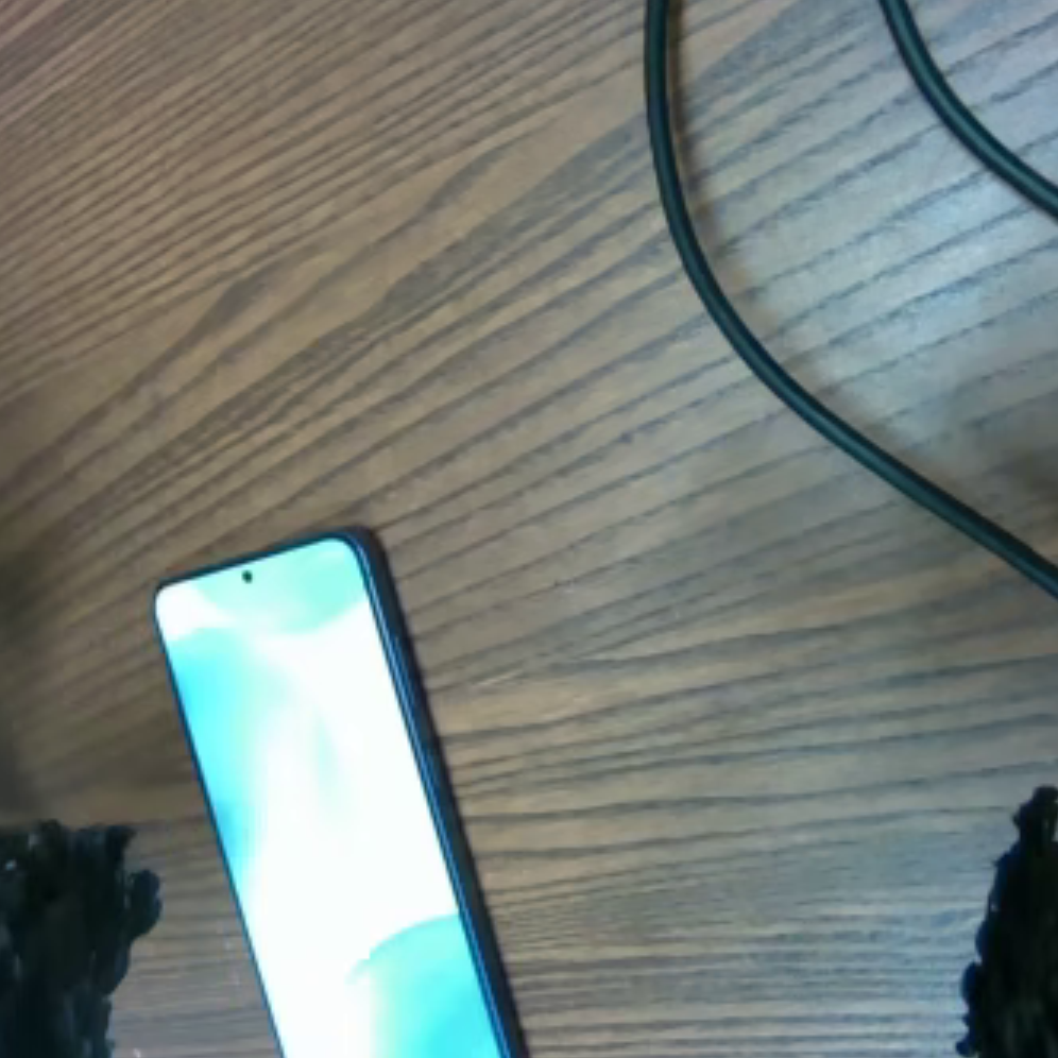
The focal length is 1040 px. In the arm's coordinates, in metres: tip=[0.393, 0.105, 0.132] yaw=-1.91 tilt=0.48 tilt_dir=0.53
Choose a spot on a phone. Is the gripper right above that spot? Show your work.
Phone: at (336, 833)
Where the gripper would land: (805, 593)
Error right in the picture ≈ -0.118 m
Error up in the picture ≈ -0.074 m
Picture right, in the arm's axes = (cos(yaw), sin(yaw)) = (cos(-1.91), sin(-1.91)) = (-0.333, -0.943)
Picture up, in the arm's axes = (-sin(yaw), cos(yaw)) = (0.943, -0.333)
Move = error right × picture right + error up × picture up = -0.118 × (-0.333, -0.943) + (-0.074) × (0.943, -0.333) = (-0.030, 0.136) m
New position = tip + move = (0.393, 0.105) + (-0.030, 0.136) = (0.363, 0.241) m
Length of the move = √((-0.030)² + 0.136²) = 0.139 m
Lined up (within 0.02 m)? 0.139 ≥ 0.02, so no
